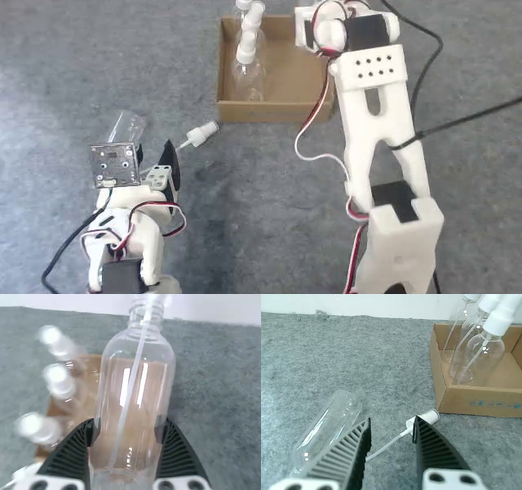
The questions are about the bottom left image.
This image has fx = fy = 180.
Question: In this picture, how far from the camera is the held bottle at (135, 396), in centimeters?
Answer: Approx. 10.7 centimeters

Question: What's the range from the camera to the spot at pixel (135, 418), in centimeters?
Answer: Approx. 11.0 centimeters

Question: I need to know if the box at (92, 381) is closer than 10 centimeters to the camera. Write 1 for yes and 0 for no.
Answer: 0

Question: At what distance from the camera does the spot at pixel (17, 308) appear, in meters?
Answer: Approx. 0.411 meters

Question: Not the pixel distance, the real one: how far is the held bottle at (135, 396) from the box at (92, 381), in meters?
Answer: Approx. 0.205 meters

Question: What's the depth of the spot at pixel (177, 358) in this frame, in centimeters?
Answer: Approx. 32.3 centimeters

